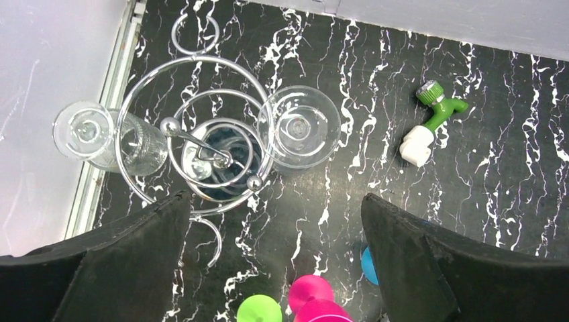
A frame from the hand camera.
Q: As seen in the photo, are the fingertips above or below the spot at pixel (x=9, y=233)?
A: above
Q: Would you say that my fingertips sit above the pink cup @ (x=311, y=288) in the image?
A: yes
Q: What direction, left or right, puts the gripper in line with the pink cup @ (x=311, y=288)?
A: right
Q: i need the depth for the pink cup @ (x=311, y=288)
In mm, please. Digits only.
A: 476
